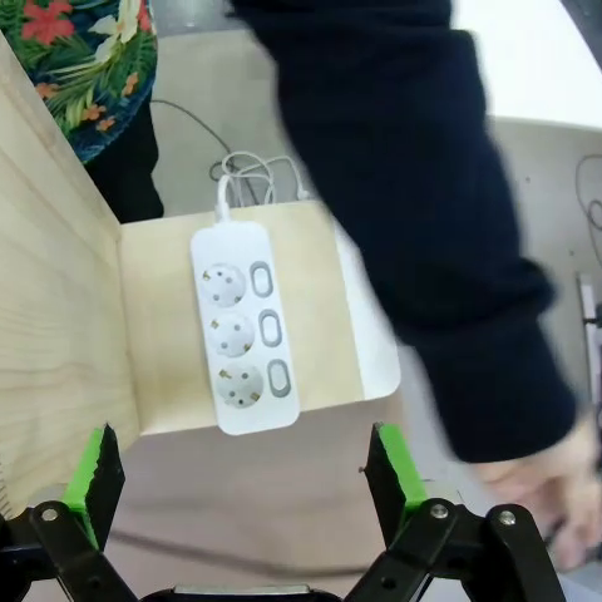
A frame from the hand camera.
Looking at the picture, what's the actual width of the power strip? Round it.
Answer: 3 inches
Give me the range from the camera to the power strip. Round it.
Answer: 15 inches
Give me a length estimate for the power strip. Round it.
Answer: 7 inches
